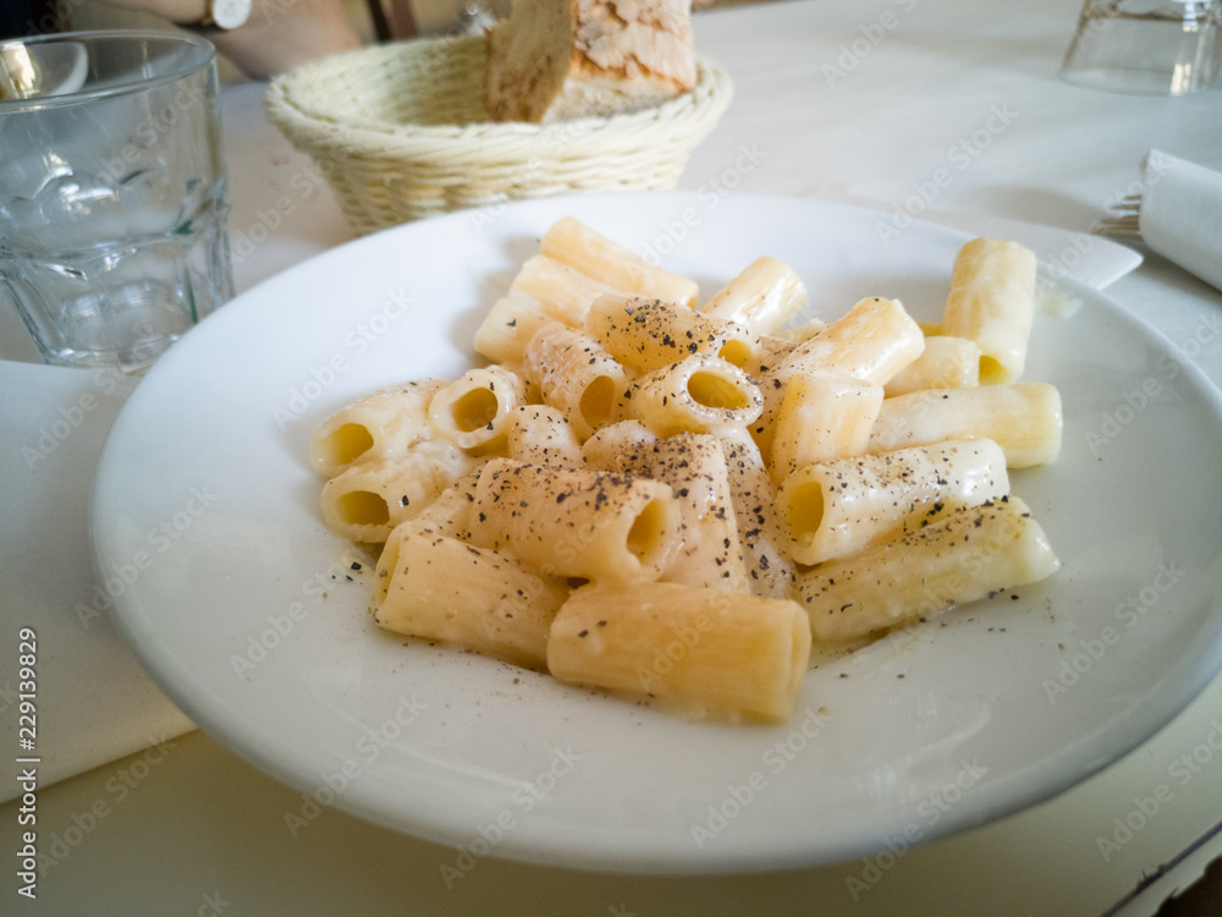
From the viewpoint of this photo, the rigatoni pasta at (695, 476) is 26.3 cm away.
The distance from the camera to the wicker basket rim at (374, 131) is 38.3 cm.
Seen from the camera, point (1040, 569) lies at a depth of 24.3 cm.
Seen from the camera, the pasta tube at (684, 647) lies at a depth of 22.9 cm.
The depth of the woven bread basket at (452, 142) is 37.4 cm.
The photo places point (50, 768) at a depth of 23.2 cm.
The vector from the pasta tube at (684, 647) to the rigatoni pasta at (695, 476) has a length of 5.0 cm.
